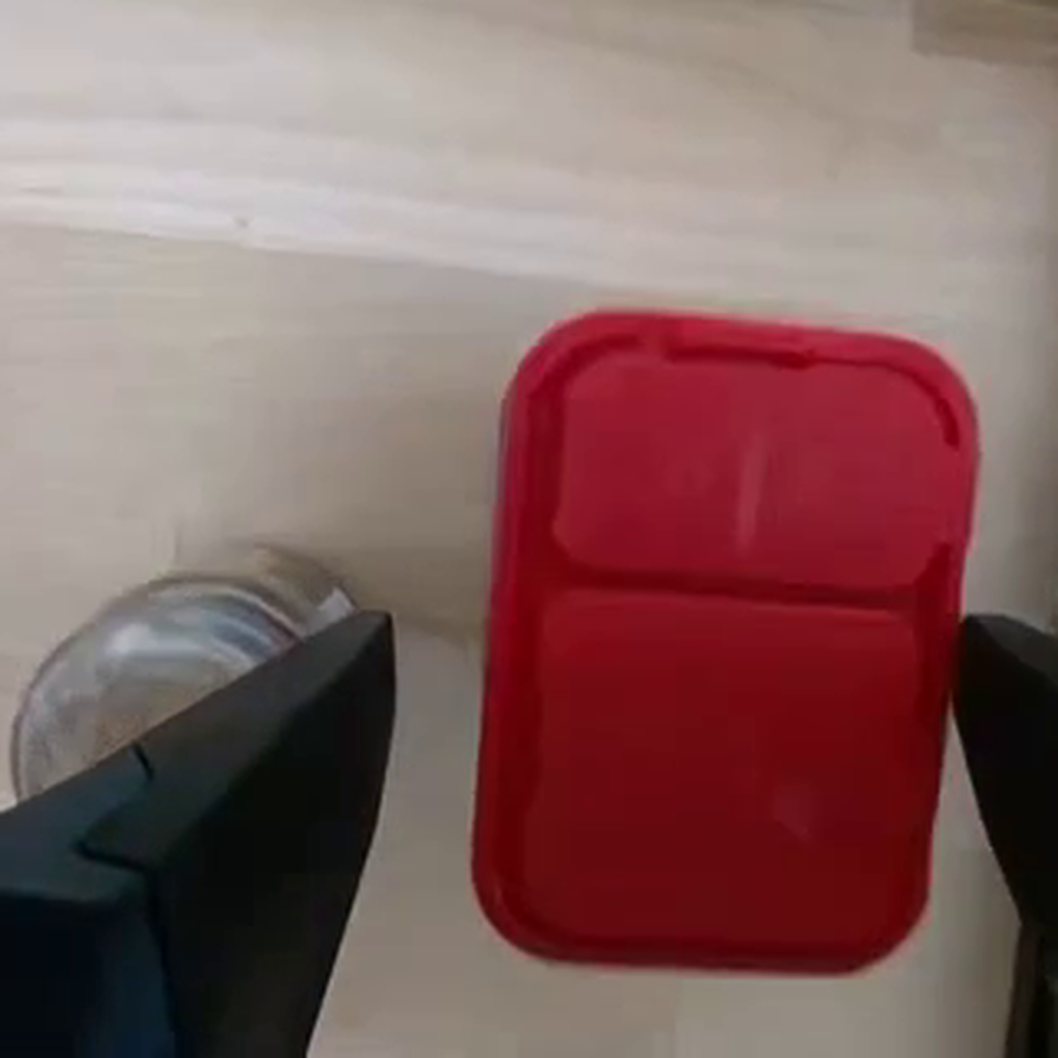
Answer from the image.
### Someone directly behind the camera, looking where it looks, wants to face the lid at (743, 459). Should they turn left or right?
right

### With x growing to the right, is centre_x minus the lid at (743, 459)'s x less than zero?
yes

